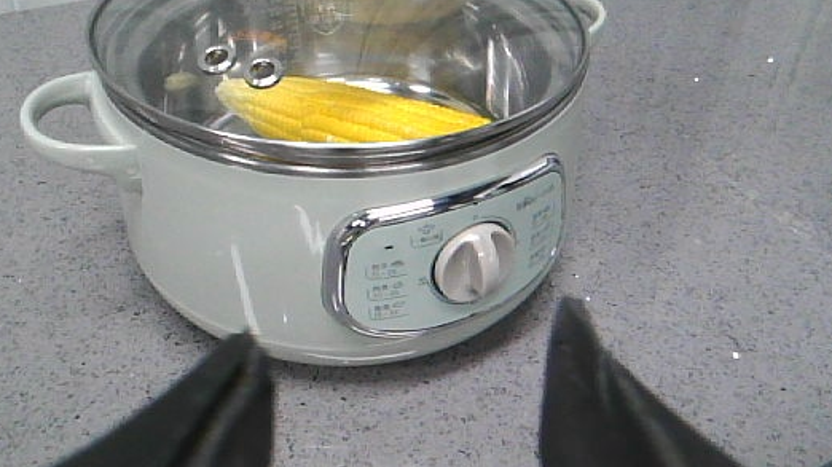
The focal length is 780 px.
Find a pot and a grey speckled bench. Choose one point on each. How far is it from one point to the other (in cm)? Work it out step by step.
Pot: at (330, 187), depth: about 30.0 cm
Grey speckled bench: at (773, 107), depth: about 60.1 cm
Offset in the image plane: about 31.1 cm
Depth offset = 60.1 - 30.0 = 30.1 cm
Total distance = sqrt(offset in the image plane^2 + depth offset^2) = sqrt(31.1^2 + 30.1^2) = 43.3 cm
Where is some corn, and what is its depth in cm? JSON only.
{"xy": [351, 110], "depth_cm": 41.0}
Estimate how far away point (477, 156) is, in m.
0.310
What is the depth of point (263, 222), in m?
0.316
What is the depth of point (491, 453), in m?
0.359
